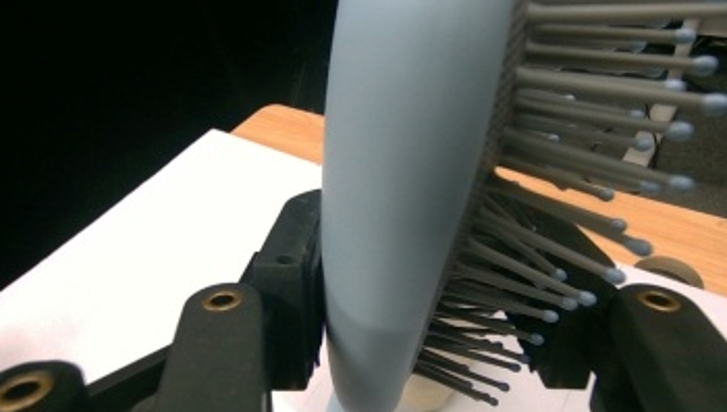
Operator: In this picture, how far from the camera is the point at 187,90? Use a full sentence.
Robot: The camera sees the point at 187,90 at a depth of 132.6 centimeters.
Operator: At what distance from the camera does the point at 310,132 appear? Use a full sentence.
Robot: From the look of it, the point at 310,132 is 60.0 centimeters from the camera.
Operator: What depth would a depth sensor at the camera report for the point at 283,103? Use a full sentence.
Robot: Seen from the camera, the point at 283,103 lies at a depth of 163.0 centimeters.
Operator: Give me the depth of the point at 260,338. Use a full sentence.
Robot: The depth of the point at 260,338 is 6.4 centimeters.
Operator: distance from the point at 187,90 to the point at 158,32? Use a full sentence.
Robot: As the crow flies, the point at 187,90 to the point at 158,32 is 17.3 centimeters.
